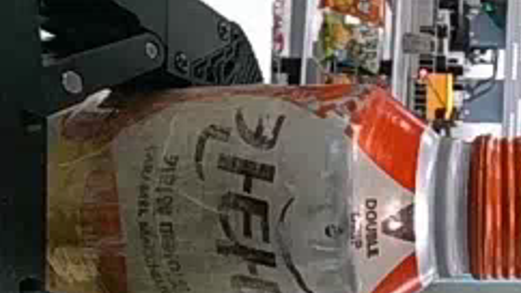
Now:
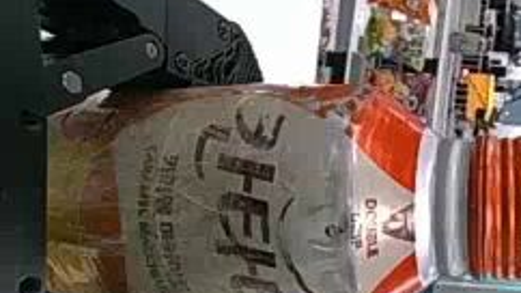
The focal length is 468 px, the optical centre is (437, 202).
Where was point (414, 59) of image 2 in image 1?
[369, 61]
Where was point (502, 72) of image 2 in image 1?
[460, 71]
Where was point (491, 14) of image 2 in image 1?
[445, 14]
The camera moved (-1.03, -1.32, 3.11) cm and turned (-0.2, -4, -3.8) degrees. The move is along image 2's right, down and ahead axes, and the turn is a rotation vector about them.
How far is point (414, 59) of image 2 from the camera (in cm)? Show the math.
Same point in image 1: (369, 61)
Lens distortion: small
Corrected for the turn = (369, 61) rotated by (0.2, 4, 3.8) degrees = (411, 57)
Shift in x = 411 - 414 = -3 px, too small to triangulate
Estimated depth ≈ 157.5 cm
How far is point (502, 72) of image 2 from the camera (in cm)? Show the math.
Same point in image 1: (460, 71)
Lens distortion: small
Corrected for the turn = (460, 71) rotated by (0.2, 4, 3.8) degrees = (502, 71)
Shift in y = 71 - 72 = -1 px, too small to triangulate
Estimated depth ≈ 874.5 cm
